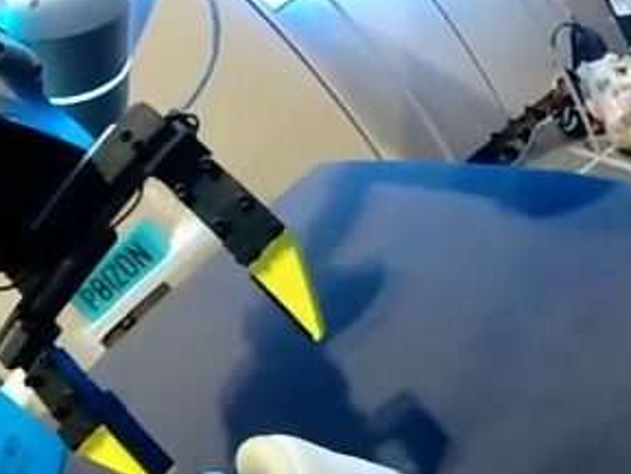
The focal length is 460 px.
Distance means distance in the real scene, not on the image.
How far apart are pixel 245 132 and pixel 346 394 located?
1.841 metres

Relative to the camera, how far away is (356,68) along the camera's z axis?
6.777 feet

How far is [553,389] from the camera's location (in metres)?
0.207

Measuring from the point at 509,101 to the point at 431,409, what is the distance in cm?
248.2

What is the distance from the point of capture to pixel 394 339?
0.326 metres

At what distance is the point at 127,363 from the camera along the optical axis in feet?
2.303

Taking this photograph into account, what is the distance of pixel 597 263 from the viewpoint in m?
0.259

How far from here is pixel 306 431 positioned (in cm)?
29.6

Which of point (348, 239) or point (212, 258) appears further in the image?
point (212, 258)

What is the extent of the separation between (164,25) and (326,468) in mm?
2143

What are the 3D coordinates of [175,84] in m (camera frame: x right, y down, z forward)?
(-0.585, -0.718, 1.953)

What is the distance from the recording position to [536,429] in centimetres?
19.4

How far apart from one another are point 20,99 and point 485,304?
0.288 m

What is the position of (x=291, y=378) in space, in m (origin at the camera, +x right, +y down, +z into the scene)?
(-0.019, 0.116, 0.365)

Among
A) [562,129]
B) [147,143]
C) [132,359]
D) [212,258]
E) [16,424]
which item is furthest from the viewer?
[562,129]

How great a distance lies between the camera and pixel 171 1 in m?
1.837

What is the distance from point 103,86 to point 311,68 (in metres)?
1.827

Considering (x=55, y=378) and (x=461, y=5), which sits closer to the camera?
(x=55, y=378)

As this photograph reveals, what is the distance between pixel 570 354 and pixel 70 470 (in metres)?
0.584

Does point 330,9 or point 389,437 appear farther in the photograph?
point 330,9

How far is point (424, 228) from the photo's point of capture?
1.442 ft

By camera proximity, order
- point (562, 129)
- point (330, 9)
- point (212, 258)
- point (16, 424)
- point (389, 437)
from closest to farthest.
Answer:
point (389, 437) < point (16, 424) < point (212, 258) < point (330, 9) < point (562, 129)

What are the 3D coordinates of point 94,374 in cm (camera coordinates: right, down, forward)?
(-42.6, 25.5, 79.1)
